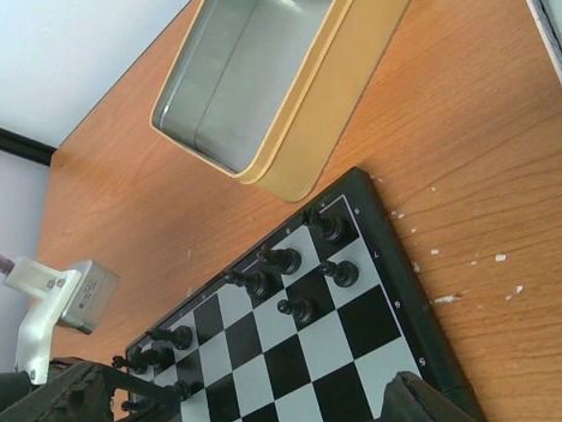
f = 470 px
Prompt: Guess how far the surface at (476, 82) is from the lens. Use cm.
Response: 28 cm

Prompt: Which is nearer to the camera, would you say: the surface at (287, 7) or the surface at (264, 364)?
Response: The surface at (264, 364)

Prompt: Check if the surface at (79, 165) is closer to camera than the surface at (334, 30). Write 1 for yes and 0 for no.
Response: 0

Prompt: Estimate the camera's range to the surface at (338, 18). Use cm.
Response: 30 cm

